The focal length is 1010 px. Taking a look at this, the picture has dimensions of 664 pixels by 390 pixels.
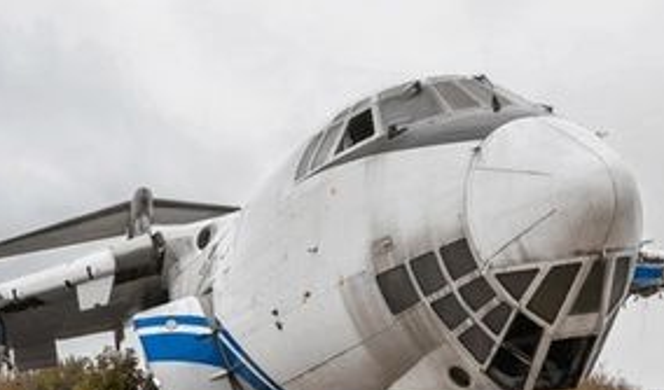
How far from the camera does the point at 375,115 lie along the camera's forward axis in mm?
8692

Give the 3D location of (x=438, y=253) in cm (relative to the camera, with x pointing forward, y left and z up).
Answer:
(749, -75, -43)

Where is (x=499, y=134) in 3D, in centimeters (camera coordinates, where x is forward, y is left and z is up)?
(747, -116, 42)

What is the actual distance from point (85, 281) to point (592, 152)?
7.61 m

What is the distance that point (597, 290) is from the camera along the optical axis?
713 centimetres

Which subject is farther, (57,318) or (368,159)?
(57,318)

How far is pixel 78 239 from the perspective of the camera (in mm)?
16762

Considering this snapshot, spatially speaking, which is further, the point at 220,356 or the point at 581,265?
the point at 220,356

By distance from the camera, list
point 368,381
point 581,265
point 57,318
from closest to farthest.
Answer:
point 581,265 < point 368,381 < point 57,318

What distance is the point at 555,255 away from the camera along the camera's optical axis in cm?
688

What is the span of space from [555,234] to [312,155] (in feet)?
9.72

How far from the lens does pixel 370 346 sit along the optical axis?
8189mm

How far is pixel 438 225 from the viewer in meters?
7.50

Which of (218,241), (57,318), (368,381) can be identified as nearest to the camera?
(368,381)

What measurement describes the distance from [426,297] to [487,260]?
70 cm

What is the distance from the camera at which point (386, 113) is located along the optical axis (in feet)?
28.4

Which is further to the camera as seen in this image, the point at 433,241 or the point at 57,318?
the point at 57,318

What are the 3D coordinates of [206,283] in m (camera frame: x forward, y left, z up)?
(10.73, 1.34, -0.95)

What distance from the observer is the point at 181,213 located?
1808cm

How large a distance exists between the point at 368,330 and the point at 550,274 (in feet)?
5.76

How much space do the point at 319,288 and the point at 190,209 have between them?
978 cm

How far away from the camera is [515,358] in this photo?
7339 millimetres

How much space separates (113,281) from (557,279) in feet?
24.2
